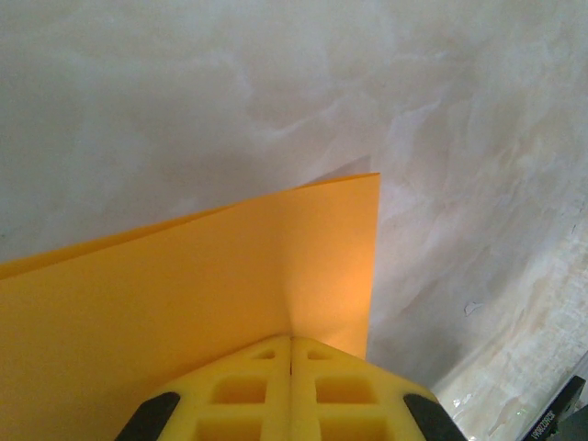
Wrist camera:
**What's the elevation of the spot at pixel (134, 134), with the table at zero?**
Roughly 0.0 cm

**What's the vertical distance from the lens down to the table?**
Roughly 6.1 cm

